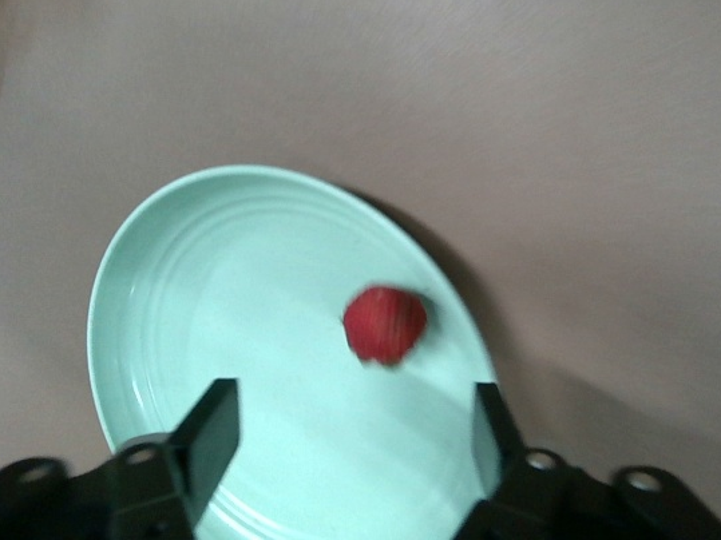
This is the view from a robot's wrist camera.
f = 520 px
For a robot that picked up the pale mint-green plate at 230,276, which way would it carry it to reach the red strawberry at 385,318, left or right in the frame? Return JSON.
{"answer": "right"}
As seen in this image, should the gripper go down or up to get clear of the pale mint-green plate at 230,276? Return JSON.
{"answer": "down"}
